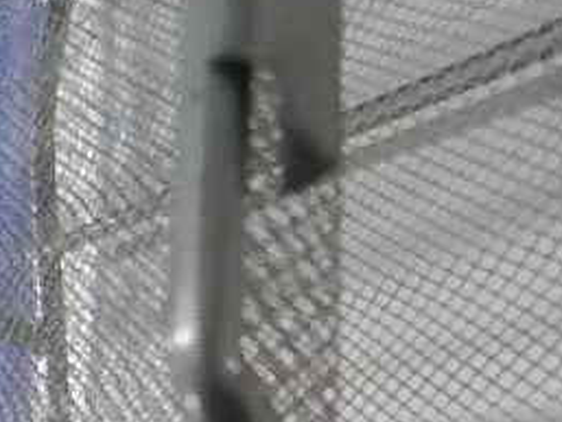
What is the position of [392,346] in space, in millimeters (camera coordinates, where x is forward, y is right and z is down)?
(247, 26, 31)

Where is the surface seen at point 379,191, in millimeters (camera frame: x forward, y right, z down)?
(261, 24, -5)

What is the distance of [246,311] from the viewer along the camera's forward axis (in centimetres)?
7.8

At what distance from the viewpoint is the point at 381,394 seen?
248 mm

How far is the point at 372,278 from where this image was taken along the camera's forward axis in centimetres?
25.7

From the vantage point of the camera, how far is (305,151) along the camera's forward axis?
84 mm

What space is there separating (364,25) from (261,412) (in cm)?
20.7

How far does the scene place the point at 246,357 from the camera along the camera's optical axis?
0.256ft

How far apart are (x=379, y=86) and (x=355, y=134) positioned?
13 mm

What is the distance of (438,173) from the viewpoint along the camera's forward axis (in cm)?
24.7

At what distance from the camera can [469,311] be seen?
23.1cm

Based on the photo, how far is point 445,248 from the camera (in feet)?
0.787

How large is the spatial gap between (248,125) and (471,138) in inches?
6.52

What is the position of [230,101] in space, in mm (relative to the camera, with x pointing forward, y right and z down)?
(81, -4, -8)

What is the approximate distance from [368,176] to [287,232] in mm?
182

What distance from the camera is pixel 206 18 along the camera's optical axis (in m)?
0.082
